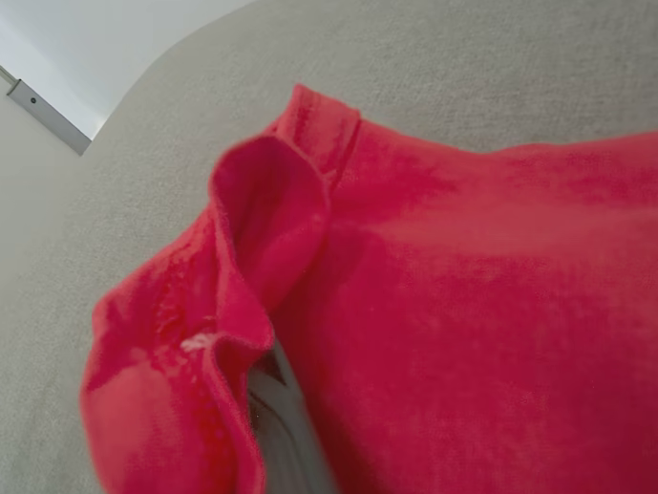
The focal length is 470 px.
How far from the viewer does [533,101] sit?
16.7cm

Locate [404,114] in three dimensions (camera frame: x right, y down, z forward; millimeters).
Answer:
(28, -52, 201)

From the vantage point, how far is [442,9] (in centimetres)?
23.6

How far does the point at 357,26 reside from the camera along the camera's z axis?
28.1 cm

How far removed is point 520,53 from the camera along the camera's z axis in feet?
0.606

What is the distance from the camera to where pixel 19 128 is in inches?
29.65

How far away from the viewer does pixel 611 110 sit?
0.490ft

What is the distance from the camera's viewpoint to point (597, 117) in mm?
150

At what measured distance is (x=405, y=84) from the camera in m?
0.214

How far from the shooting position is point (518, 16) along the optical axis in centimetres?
20.0

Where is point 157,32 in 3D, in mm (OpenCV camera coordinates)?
(-261, -324, 709)

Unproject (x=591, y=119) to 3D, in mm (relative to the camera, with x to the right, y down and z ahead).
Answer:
(73, -35, 151)
